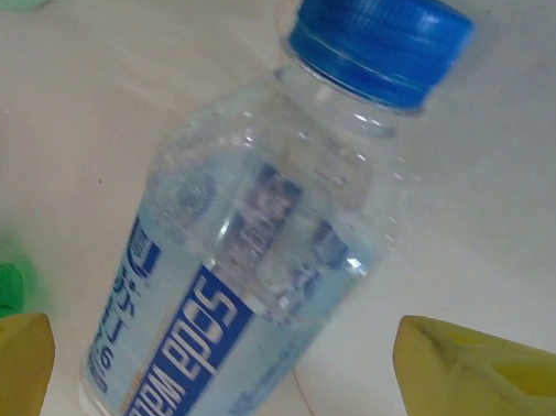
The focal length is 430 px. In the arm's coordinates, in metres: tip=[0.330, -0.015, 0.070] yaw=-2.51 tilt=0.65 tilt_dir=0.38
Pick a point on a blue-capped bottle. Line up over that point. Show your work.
Blue-capped bottle: pixel (187, 349)
Where the gripper would land: (231, 330)
Error right in the picture ≈ -0.013 m
Error up in the picture ≈ -0.011 m
Picture right, in the arm's axes = (cos(yaw), sin(yaw)) = (cos(-2.51), sin(-2.51)) = (-0.807, -0.590)
Picture up, in the arm's axes = (-sin(yaw), cos(yaw)) = (0.590, -0.807)
Move = error right · picture right + error up · picture up = -0.013 · (-0.807, -0.590) + (-0.011) · (0.590, -0.807) = (0.004, 0.017) m
Goal = tip + move = (0.330, -0.015) + (0.004, 0.017) = (0.334, 0.002) m
Distance to move = √(0.004² + 0.017²) = 0.017 m
Lined up to begin with (within 0.02 m)? 0.017 < 0.02, so yes
